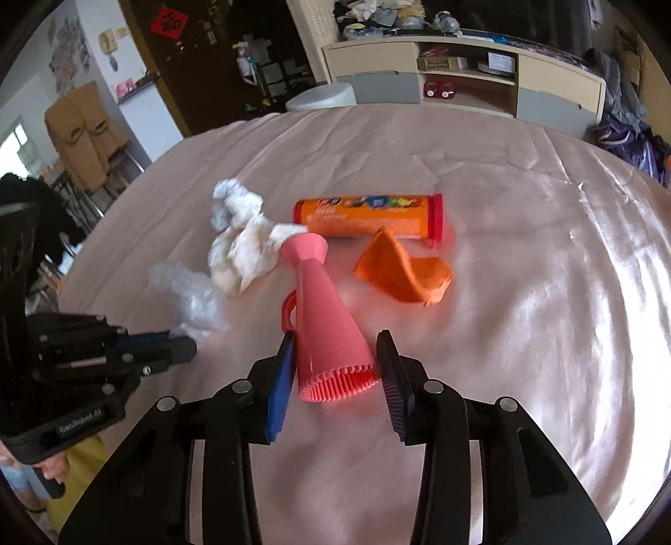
(1) Give the pixel coordinates of the pink cone.
Solution: (327, 318)
(2) Where in the image do you see the orange tube, and how far from the camera (in meters)?
Solution: (369, 218), 0.149m
(3) Does this frame include the crumpled orange wrapper? (Y/N)
Solution: Y
(4) I need to know: is the surface at (174, 380) over 0.07m from the camera? (Y/N)
Solution: Y
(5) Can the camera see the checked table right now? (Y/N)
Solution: N
(6) Locate the pink satin bedspread and estimate the distance from the camera (meters).
Solution: (524, 293), 0.119m
(7) Estimate how far from the lens the surface at (264, 377) is.
Solution: about 0.084m
